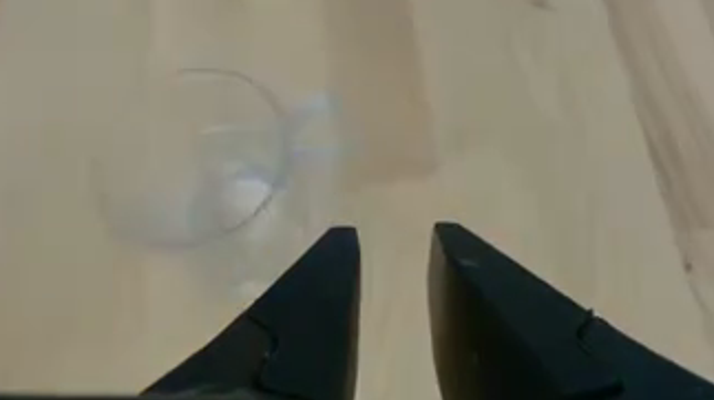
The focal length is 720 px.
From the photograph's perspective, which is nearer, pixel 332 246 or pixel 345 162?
pixel 332 246

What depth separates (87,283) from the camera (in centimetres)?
33.4

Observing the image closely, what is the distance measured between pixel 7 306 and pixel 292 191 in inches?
5.67

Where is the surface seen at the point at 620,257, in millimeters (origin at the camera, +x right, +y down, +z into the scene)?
(111, 24, 311)

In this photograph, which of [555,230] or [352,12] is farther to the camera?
[352,12]

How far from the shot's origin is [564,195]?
32.3 centimetres

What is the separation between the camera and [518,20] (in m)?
0.36

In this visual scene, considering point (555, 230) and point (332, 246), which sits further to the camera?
point (555, 230)

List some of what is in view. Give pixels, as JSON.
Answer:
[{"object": "glass", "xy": [208, 175]}]

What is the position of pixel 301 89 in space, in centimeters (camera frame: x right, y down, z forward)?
(-2.8, -5.6, 35.9)

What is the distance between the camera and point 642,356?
0.07 metres

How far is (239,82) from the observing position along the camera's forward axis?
0.36 meters

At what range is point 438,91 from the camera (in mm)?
349

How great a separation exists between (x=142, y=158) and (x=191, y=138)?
26 millimetres

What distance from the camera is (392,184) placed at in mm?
335

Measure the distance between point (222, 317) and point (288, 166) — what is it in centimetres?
7.6

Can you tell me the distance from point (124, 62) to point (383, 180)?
0.16 metres

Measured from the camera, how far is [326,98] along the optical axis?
0.36 metres
